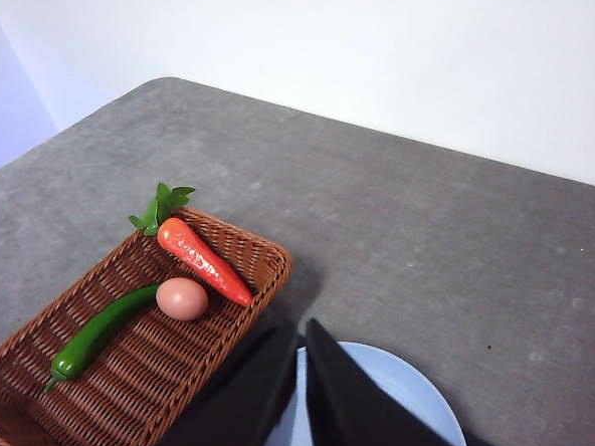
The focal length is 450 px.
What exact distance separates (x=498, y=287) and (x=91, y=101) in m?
1.144

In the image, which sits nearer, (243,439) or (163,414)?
(243,439)

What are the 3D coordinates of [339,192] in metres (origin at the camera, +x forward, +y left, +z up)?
(0.637, -0.059, 0.043)

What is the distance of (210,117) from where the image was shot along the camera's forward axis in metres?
0.837

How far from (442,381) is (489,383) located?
0.042 m

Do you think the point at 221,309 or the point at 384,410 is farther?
the point at 221,309

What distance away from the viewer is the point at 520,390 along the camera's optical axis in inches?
16.09

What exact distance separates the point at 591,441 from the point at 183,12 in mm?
854

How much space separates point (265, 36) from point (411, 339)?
0.546 metres

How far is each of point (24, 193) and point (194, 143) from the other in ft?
0.906

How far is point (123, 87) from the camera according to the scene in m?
1.101

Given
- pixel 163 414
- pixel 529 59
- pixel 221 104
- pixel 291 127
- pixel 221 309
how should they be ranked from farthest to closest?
pixel 221 104, pixel 291 127, pixel 529 59, pixel 221 309, pixel 163 414

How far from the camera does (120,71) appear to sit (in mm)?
1067

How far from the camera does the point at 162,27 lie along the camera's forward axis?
34.99 inches

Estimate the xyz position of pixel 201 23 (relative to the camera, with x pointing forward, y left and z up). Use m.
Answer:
(0.821, 0.173, 0.360)

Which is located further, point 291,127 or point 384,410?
point 291,127

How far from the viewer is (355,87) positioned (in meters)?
0.716

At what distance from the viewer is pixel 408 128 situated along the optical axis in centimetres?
70.5

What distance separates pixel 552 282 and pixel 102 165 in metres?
0.675

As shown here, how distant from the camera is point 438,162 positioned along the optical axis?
66.0 cm

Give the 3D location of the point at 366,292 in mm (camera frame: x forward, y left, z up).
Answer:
(506, -77, -78)

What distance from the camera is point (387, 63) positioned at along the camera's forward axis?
655 mm

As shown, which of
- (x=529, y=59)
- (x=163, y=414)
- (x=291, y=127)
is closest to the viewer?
(x=163, y=414)
